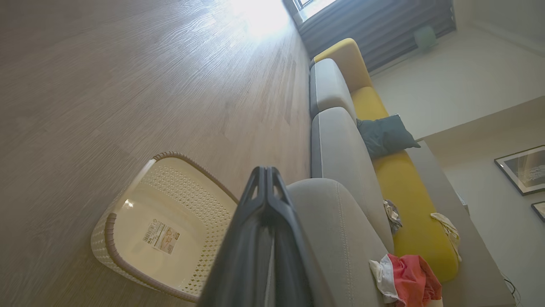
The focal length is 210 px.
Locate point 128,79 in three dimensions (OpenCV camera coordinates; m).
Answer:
(-0.384, -0.181, 0.552)

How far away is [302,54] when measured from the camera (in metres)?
2.675

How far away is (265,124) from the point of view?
1136mm

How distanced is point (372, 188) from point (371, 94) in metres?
1.634

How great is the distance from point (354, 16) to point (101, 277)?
3547 mm

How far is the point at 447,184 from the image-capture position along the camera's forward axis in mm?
1532

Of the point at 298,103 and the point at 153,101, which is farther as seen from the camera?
the point at 298,103

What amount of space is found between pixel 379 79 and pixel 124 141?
3.378m

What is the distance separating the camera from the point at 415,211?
4.371 feet

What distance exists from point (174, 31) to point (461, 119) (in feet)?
8.041

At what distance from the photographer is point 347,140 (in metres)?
1.381

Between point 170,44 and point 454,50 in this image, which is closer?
point 170,44

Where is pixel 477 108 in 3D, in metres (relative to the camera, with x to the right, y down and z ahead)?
(1.944, -0.358, 1.870)

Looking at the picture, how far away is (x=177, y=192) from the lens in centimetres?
51.0

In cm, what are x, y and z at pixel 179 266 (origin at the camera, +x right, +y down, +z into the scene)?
(-21.4, 28.1, 48.2)

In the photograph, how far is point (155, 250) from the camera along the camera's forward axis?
1.479ft

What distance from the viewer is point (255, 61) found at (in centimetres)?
132.3

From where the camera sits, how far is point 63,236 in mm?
342

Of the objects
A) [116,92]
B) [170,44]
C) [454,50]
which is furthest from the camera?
[454,50]

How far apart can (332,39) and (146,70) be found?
3.096 meters

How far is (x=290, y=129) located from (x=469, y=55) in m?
2.580

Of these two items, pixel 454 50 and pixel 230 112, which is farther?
pixel 454 50

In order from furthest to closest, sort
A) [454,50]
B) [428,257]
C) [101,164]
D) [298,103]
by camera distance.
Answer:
[454,50], [298,103], [428,257], [101,164]
